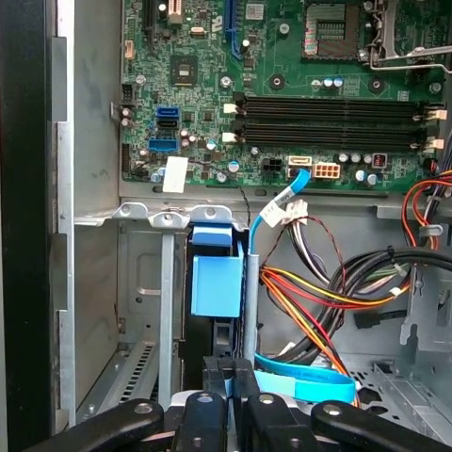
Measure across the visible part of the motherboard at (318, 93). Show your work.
True size ≈ 24.3 cm
Edge pixels: (121, 89), (442, 96)
Size in pixels = √((442 − 121)² + (96 − 89)²) = 321 px
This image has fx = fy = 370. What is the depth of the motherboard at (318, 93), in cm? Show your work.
Distance = focal length × true size ÷ size in pixels = 370 × 24.3 ÷ 321 = 28.0 cm
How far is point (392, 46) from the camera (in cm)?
27.1
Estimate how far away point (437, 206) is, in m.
0.271
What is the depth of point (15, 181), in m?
0.142
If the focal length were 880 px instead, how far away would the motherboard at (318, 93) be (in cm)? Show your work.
Distance = focal length × true size ÷ size in pixels = 880 × 24.3 ÷ 321 = 66.6 cm
